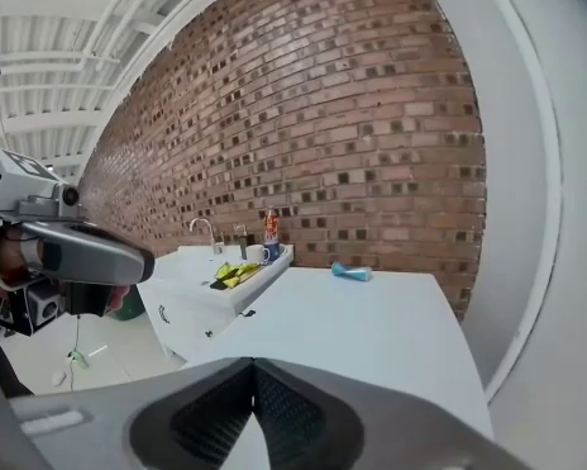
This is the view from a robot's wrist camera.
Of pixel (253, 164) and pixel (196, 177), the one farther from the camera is pixel (196, 177).
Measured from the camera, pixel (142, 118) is 125 centimeters away.
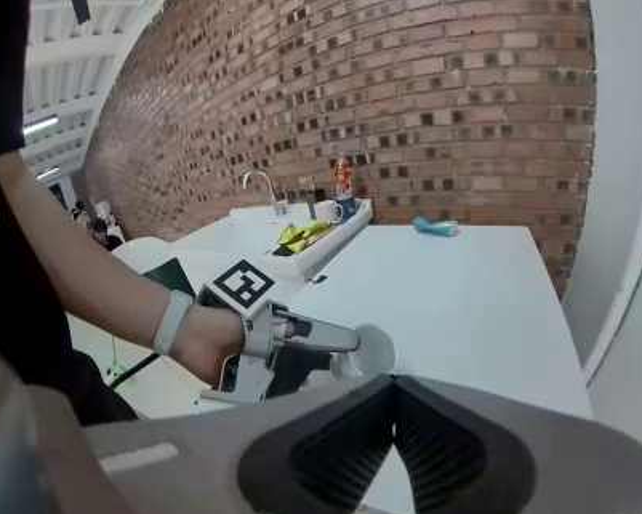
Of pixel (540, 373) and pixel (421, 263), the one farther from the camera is pixel (421, 263).
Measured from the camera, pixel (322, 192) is 108 centimeters away.
